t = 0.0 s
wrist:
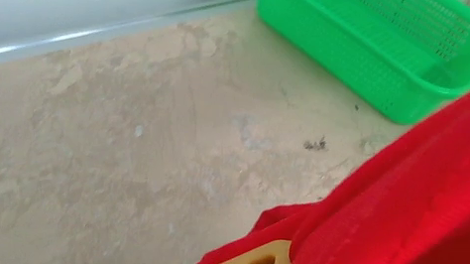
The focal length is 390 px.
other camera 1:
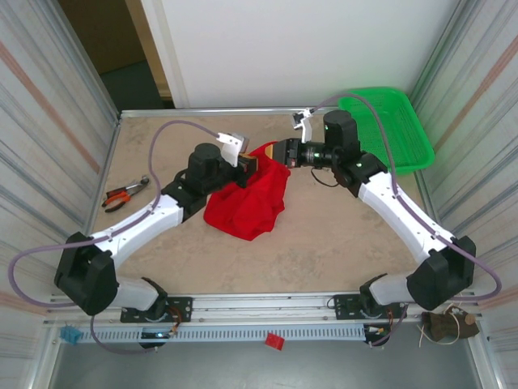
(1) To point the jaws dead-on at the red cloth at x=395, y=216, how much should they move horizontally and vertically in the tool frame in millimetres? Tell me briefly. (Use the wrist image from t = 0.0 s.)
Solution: That's 15 mm right and 33 mm up.
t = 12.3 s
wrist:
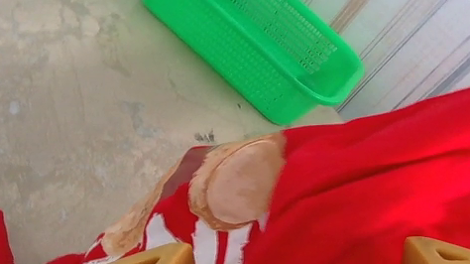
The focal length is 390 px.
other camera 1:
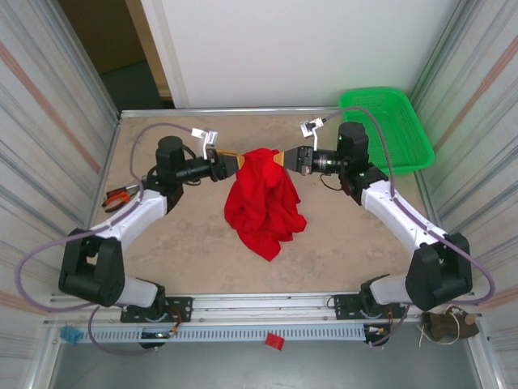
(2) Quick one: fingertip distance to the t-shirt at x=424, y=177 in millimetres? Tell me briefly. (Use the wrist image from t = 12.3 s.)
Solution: 48 mm in a straight line.
